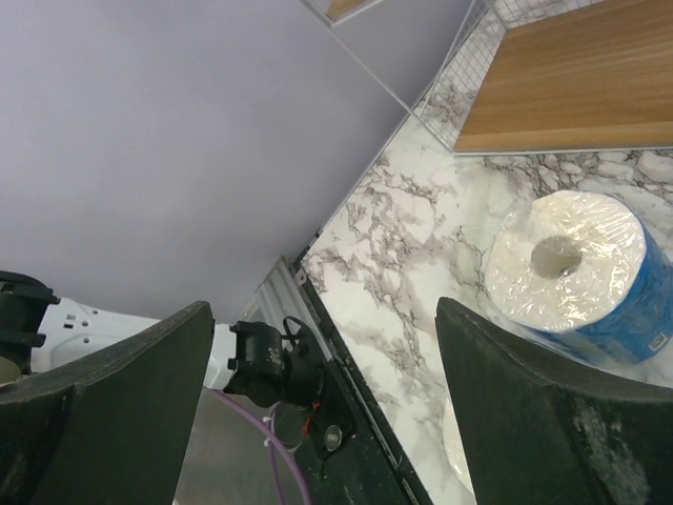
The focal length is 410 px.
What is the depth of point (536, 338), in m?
0.304
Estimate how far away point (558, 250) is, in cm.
29.3
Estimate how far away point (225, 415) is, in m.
0.721
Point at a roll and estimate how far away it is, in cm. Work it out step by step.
Position in the image: (578, 273)
Edges: (549, 341), (629, 211)
Size in pixels = sqrt((629 - 549)^2 + (341 - 211)^2) = 153 px
Physical size: about 10.1 cm
Depth = focal length * physical size / size in pixels = 410 * 10.1 / 153 = 27.1 cm
